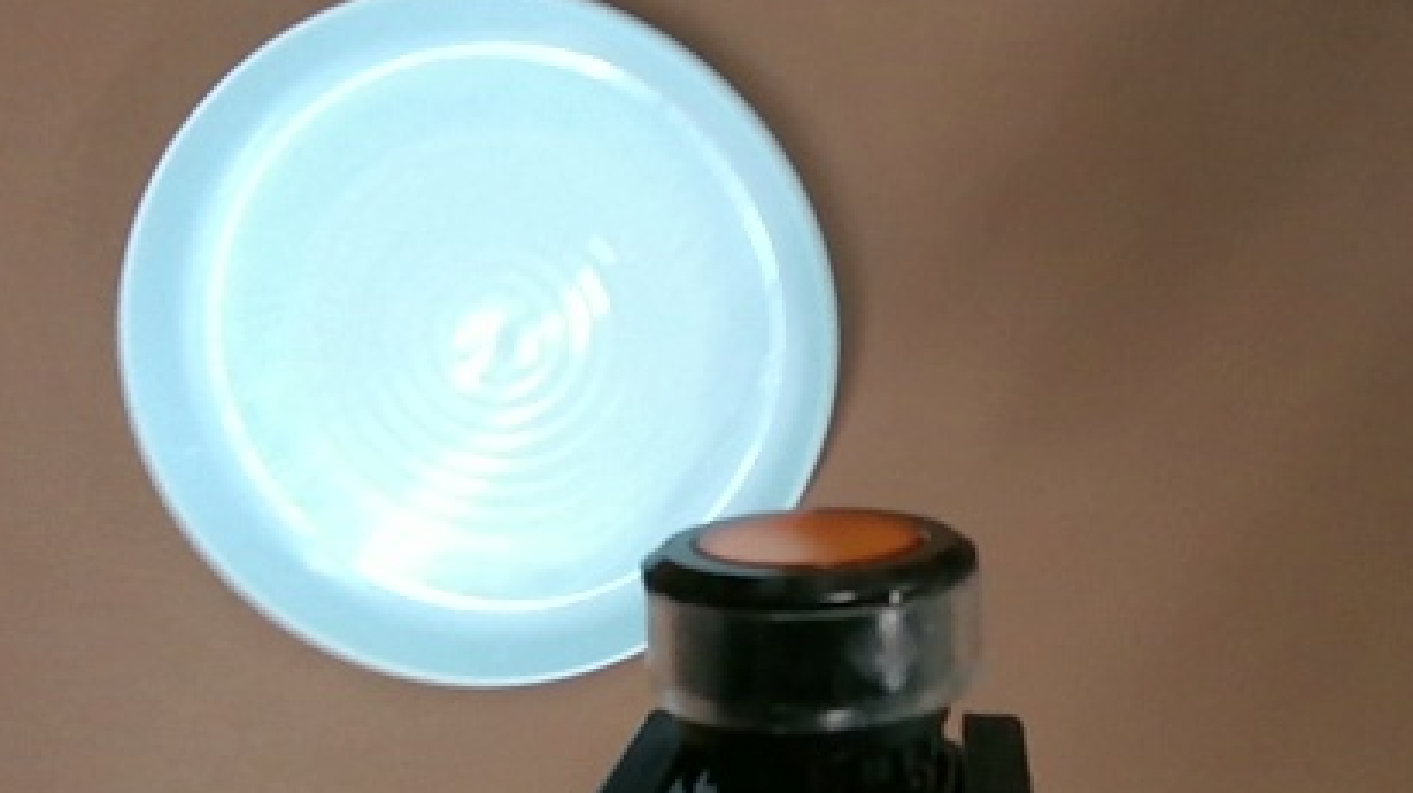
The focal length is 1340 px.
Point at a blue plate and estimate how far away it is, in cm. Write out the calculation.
Position in the image: (480, 329)
Edges: (218, 570), (726, 84)
Apparent size = sqrt((726 - 218)^2 + (570 - 84)^2) = 703 px
Physical size ≈ 18.6 cm
Distance from the camera = focal length * physical size / apparent size = 1340 * 18.6 / 703 = 35.5 cm
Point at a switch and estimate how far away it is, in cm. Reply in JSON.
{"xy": [811, 622], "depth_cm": 12.3}
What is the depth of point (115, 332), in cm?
35.9
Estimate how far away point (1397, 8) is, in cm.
37.0
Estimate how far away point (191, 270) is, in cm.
35.0
